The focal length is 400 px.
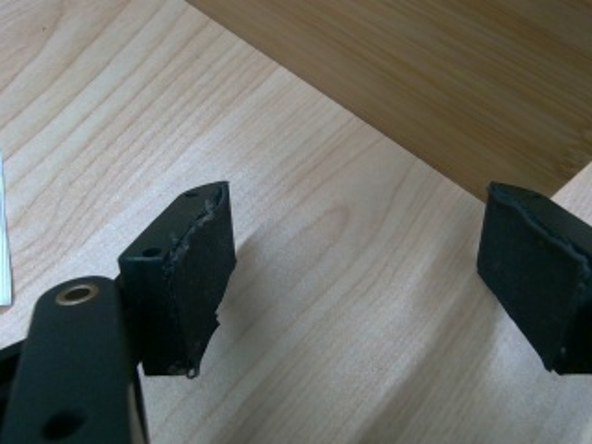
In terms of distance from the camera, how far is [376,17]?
0.088 meters

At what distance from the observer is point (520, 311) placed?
0.074 metres

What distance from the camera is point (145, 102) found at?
0.417 ft

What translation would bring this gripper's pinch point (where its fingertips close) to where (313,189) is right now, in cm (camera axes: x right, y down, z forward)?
(-1.5, -1.5, 0.0)

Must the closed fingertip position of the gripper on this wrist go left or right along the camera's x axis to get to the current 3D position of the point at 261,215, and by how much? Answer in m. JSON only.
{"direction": "left", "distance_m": 0.029}

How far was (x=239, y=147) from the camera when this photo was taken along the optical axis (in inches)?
4.67

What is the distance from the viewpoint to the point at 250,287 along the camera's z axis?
10.2 cm

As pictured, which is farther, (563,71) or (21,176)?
(21,176)

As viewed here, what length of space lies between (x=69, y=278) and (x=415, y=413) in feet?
0.297

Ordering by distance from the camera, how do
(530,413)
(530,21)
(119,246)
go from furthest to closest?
1. (119,246)
2. (530,413)
3. (530,21)

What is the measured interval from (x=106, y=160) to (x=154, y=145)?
14 mm

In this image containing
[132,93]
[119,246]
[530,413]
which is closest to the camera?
[530,413]

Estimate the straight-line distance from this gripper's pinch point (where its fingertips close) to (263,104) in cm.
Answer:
5.4

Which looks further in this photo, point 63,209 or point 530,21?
point 63,209

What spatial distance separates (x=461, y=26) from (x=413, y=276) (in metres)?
0.058

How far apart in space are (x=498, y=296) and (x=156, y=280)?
0.223 ft

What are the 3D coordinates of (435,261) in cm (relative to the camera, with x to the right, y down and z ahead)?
(3.6, 1.0, 10.1)

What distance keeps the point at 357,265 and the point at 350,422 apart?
0.120 ft

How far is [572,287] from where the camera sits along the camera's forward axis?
0.059m

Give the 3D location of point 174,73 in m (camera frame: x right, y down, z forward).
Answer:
(-0.038, -0.048, 0.131)

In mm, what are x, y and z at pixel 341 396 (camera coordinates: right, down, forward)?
(10, 40, 90)

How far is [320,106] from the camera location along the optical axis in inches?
4.83

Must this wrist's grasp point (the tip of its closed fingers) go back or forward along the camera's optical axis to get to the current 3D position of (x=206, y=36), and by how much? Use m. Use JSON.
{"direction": "forward", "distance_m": 0.026}

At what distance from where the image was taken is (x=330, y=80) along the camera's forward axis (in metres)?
0.117

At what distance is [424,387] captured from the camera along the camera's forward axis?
0.089 metres

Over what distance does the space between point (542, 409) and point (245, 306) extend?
0.073 meters
